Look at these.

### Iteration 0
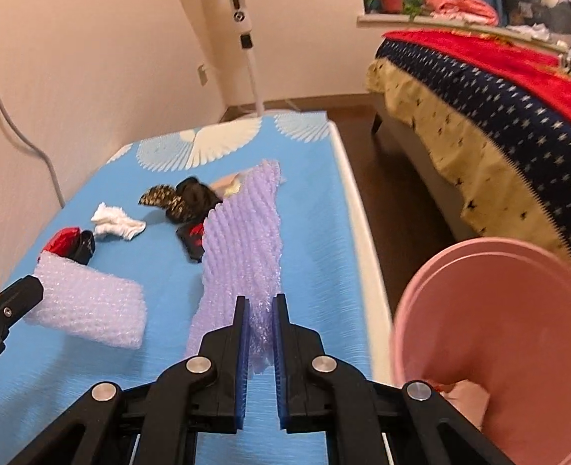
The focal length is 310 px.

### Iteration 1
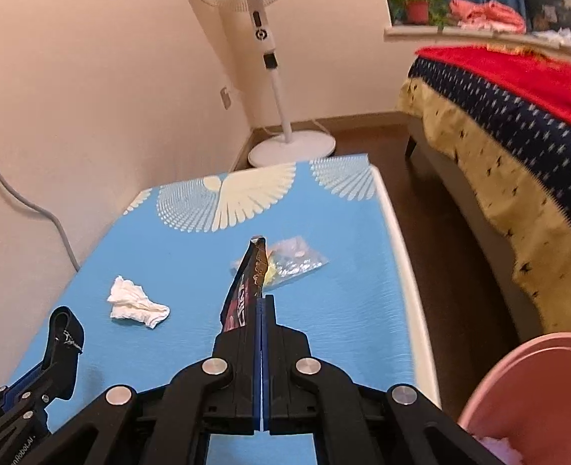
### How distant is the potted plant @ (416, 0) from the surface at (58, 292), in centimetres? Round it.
188 cm.

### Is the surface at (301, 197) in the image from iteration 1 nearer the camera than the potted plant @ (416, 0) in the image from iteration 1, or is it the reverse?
The surface at (301, 197) in the image from iteration 1.


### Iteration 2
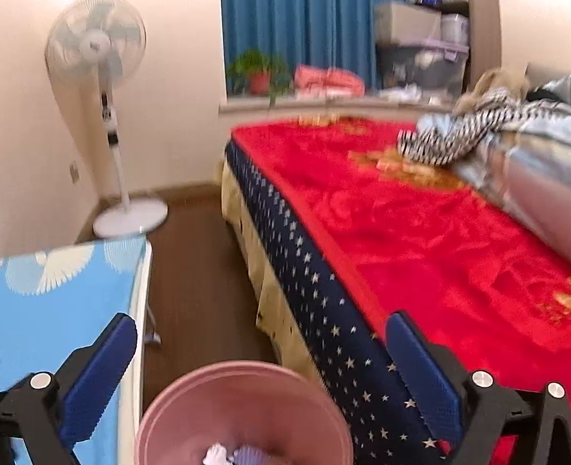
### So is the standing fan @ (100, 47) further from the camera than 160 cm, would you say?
No.

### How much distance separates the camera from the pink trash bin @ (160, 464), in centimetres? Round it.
29 cm.

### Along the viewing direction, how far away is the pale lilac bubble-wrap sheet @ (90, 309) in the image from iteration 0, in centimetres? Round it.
18 cm.

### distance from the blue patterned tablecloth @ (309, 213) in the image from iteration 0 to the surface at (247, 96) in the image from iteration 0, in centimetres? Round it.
138 cm.

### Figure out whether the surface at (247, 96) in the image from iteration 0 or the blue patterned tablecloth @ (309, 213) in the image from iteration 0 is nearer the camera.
The blue patterned tablecloth @ (309, 213) in the image from iteration 0.

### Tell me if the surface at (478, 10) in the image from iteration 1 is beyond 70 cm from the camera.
Yes.

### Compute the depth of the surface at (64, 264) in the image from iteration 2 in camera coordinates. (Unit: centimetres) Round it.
56 cm.

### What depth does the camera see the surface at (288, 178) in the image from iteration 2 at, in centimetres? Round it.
61 cm.

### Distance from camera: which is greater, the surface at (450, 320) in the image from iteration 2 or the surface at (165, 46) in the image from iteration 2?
The surface at (165, 46) in the image from iteration 2.

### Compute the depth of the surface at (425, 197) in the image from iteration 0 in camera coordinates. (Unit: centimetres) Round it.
93 cm.

